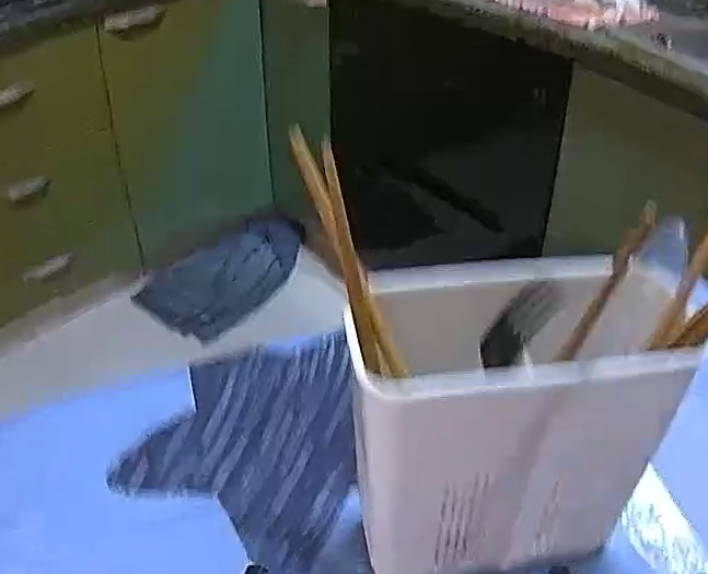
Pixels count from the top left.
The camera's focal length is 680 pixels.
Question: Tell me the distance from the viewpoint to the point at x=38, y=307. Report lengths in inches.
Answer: It's roughly 62.5 in from the lens.

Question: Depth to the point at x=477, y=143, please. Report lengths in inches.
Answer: Estimated at 45.5 in.

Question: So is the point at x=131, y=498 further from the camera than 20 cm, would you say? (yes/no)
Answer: Yes.

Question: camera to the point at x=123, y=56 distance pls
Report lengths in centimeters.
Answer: Its depth is about 140.2 cm.

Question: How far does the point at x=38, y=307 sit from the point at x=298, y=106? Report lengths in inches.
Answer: I'd say 31.9 in.

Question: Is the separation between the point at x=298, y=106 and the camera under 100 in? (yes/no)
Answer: Yes.

